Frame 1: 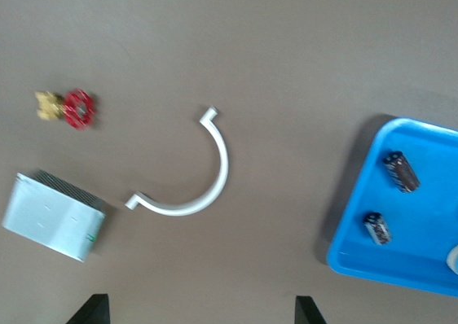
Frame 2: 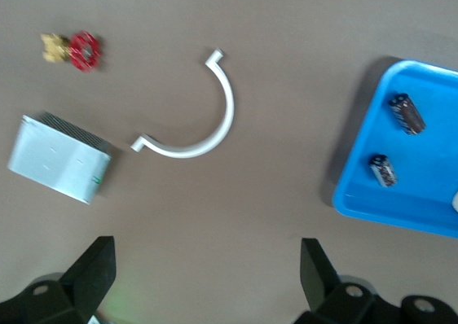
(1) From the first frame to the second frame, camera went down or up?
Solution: down
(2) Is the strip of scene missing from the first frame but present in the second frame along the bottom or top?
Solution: bottom
